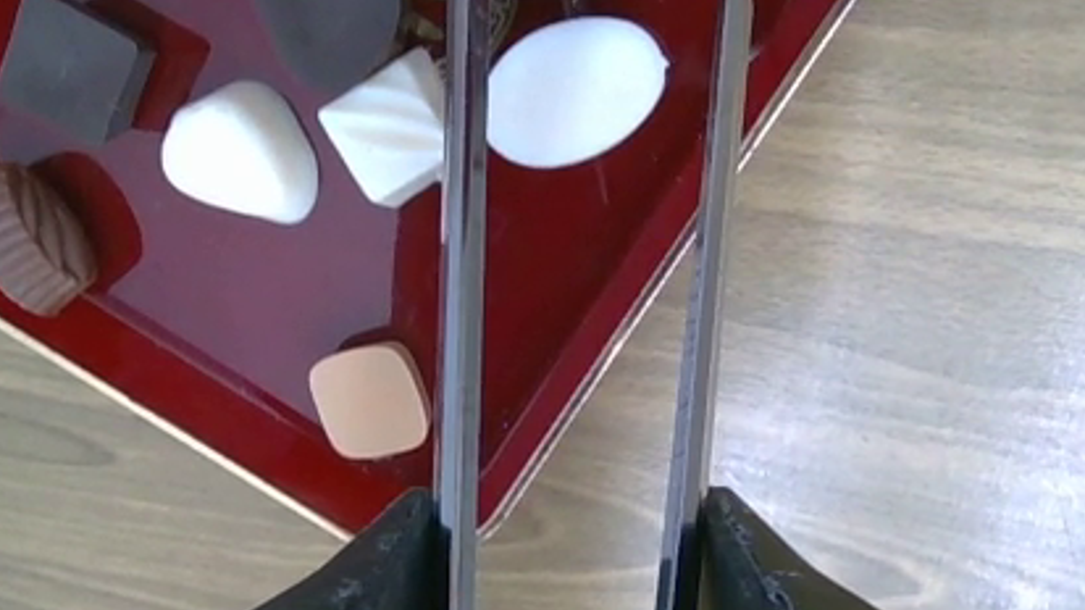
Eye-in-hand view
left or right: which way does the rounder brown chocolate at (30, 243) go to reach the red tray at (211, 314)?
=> right
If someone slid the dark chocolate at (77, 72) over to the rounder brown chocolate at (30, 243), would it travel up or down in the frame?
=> down
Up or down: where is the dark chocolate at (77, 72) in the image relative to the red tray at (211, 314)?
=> up
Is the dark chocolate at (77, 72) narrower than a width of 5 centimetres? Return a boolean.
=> true
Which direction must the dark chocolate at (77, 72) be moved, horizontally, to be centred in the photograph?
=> right
